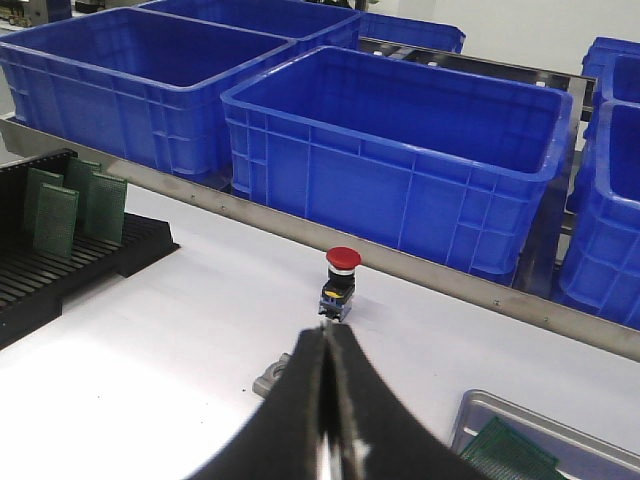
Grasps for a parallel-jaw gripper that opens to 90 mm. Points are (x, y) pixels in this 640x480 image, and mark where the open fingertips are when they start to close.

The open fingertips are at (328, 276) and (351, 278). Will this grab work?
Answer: No

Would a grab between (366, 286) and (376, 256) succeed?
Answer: No

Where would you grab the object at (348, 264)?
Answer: [[314, 274], [366, 283]]

